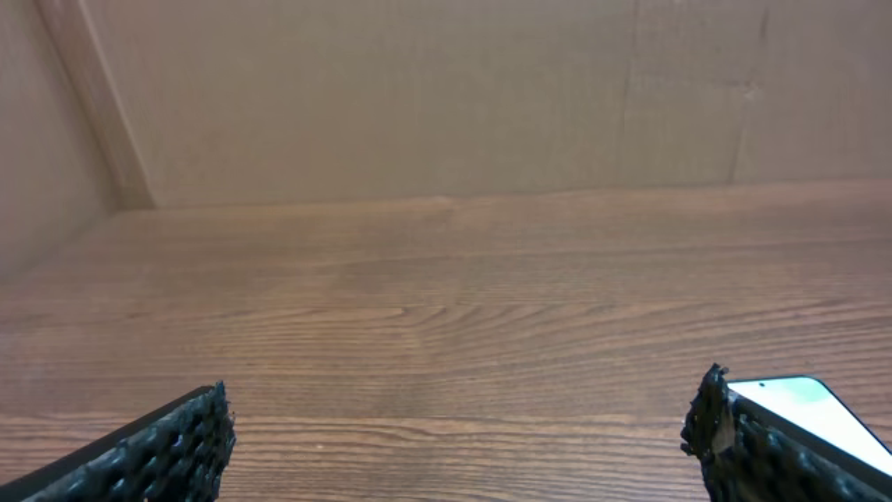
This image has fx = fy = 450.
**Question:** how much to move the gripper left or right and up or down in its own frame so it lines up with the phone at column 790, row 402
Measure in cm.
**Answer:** To center the phone at column 790, row 402 on the tool axis, the gripper moves 21.4 cm to the right and 13.4 cm down.

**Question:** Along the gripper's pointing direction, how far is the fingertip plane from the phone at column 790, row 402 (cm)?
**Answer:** The forward distance from the fingertips along the tool axis to the phone at column 790, row 402 is 13.9 cm.

